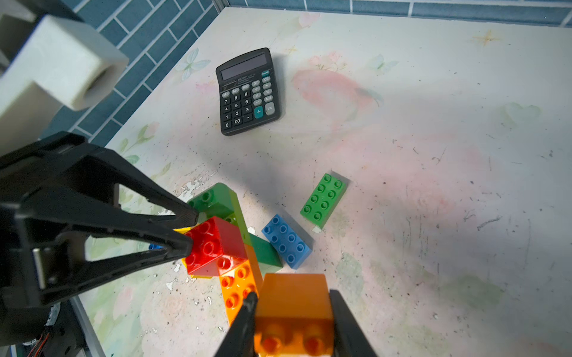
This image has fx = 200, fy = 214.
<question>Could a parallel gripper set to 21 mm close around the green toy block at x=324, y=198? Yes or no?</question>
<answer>No</answer>
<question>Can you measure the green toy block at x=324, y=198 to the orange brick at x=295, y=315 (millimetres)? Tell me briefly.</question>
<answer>They're about 201 mm apart.</answer>
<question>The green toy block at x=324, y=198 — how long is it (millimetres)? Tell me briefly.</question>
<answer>Somewhere around 65 mm.</answer>
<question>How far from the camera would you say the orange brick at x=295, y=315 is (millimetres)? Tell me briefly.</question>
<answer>75 mm from the camera.</answer>
